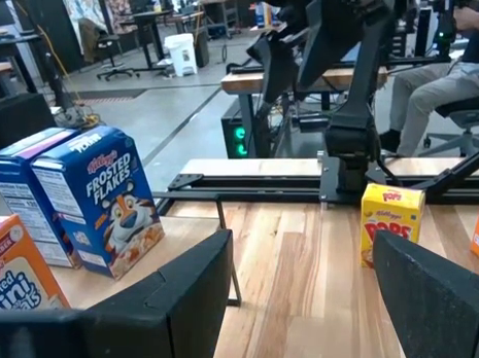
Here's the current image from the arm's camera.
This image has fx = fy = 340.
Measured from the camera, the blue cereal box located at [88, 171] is 27.0 centimeters away.
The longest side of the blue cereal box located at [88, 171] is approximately 12.7 centimeters.
